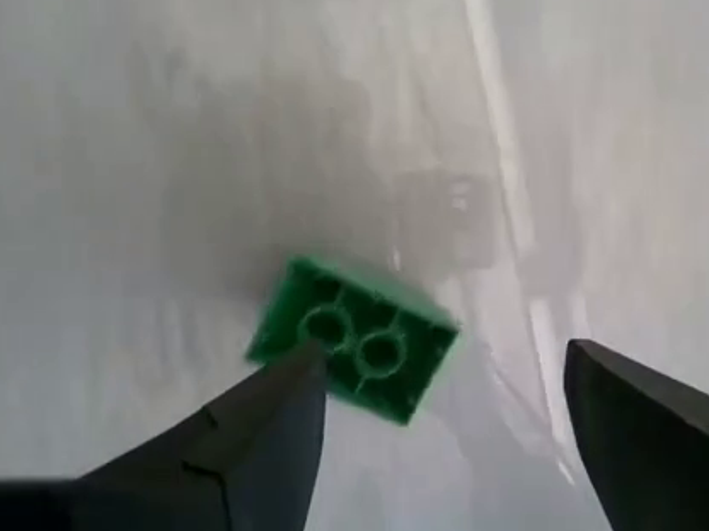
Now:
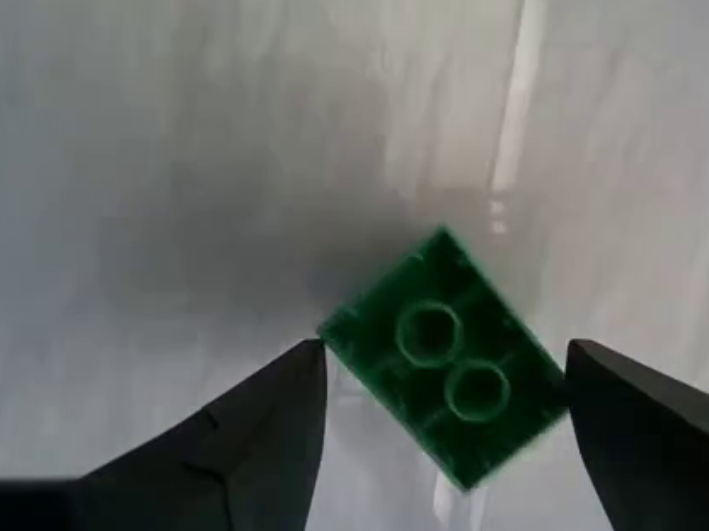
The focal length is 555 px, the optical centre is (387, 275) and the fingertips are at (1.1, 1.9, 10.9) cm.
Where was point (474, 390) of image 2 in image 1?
[380, 354]
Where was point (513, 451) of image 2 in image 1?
[423, 389]
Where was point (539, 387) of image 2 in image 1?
[427, 333]
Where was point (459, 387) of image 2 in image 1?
[365, 357]
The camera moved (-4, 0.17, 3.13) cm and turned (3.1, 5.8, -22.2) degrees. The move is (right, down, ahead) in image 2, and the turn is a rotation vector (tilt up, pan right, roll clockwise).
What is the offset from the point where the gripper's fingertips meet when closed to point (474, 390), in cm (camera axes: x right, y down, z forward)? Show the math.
In image 1: (380, 354)
Lens distortion: small
With the camera's turn undone = (380, 354) rotated by (-3.1, -5.8, 22.2) degrees = (289, 365)
Disparity in x = 289 - 474 = -185 px
Pixels from centre = 289 - 387 = -98 px
Depth = (focal length × move right - pixels from centre × move ahead) / disparity = (555 × (-4) - (-98) × 3.13) / (-185) = (-2220 - (-306.74)) / (-185) = -1913.26 / (-185) = 10.3 cm
Right of the camera = (x - centre x) × depth / focal length = (474 - 387) × 10.3 / 555 = 1.6 cm
Down from the camera = (y - centre y) × depth / focal length = (390 - 275) × 10.3 / 555 = 2.1 cm
Offset = (right, down, depth) - fingertips = (1.6, 2.1, 10.3) - (1.1, 1.9, 10.9) = (0.5, 0.2, -0.6) cm
Is that point where the fingertips would close? yes
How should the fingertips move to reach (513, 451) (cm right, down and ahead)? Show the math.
In image 1: (423, 389)
Lens distortion: small
With the camera's turn undone = (423, 389) rotated by (-3.1, -5.8, 22.2) degrees = (316, 415)
Disparity in x = 316 - 513 = -197 px
Pixels from centre = 316 - 387 = -71 px
Depth = (focal length × move right - pixels from centre × move ahead) / disparity = (555 × (-4) - (-71) × 3.13) / (-197) = (-2220 - (-222.23)) / (-197) = -1997.77 / (-197) = 10.1 cm
Right of the camera = (x - centre x) × depth / focal length = (513 - 387) × 10.1 / 555 = 2.3 cm
Down from the camera = (y - centre y) × depth / focal length = (451 - 275) × 10.1 / 555 = 3.2 cm
Offset = (right, down, depth) - fingertips = (2.3, 3.2, 10.1) - (1.1, 1.9, 10.9) = (1.2, 1.3, -0.8) cm
Is that point where the fingertips would close? maybe
